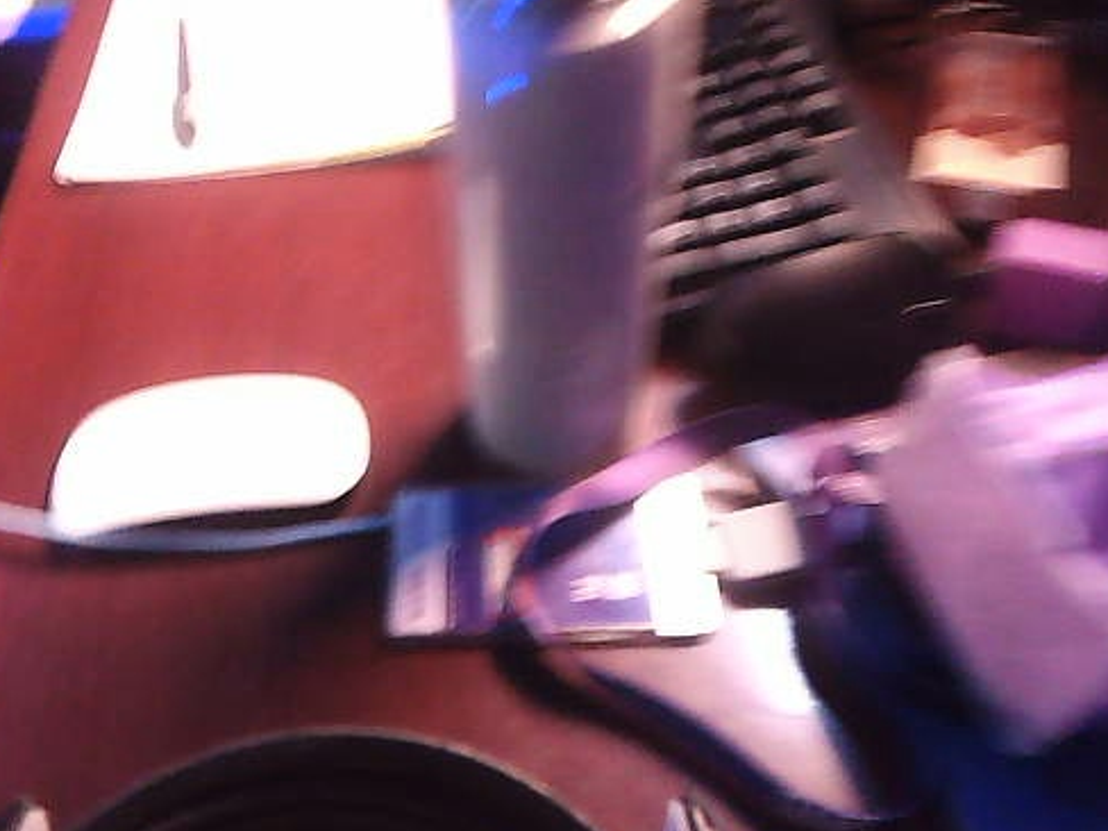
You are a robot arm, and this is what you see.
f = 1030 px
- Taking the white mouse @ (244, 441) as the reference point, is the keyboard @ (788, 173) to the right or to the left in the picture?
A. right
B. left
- A.
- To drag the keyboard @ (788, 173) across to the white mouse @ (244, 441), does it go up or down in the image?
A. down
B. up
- A.
